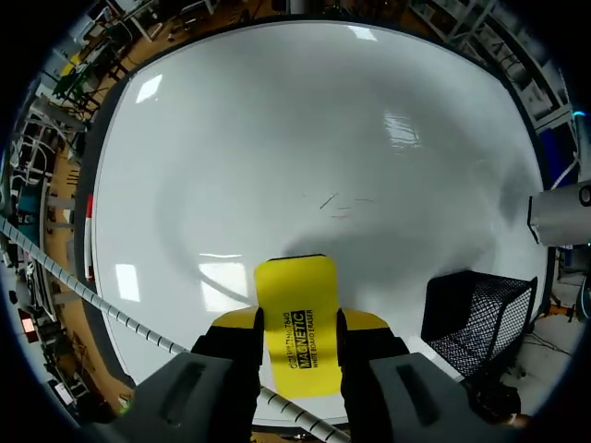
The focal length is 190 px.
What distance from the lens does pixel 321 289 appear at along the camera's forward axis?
0.329 feet

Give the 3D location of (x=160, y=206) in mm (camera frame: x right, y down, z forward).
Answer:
(-148, -21, 167)

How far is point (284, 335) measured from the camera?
9.8 cm

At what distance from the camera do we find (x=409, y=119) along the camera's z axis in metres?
0.167

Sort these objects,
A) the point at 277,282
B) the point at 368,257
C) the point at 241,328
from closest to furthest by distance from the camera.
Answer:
the point at 241,328 → the point at 277,282 → the point at 368,257

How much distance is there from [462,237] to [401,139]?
0.409 ft

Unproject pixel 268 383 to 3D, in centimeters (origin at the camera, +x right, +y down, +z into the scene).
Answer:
(-3.4, 16.6, 15.3)

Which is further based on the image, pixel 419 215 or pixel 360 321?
pixel 419 215

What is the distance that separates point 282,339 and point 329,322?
1.13 inches

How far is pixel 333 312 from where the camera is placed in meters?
0.099

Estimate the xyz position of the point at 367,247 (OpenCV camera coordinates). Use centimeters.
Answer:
(5.7, 1.9, 16.0)

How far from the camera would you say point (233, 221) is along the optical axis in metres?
0.164

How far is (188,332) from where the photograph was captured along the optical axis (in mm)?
159

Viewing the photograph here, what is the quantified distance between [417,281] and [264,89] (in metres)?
0.252

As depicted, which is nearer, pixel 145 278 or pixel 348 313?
pixel 348 313

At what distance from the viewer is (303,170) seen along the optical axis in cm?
16.5

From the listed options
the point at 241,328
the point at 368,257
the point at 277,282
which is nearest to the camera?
the point at 241,328

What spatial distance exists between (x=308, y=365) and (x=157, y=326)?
0.187 metres

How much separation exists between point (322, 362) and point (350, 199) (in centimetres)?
12.8

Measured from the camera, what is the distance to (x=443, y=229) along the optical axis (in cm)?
15.9

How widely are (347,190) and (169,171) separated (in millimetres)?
184

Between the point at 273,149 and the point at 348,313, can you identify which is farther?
the point at 273,149

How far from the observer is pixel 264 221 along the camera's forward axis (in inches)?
6.44
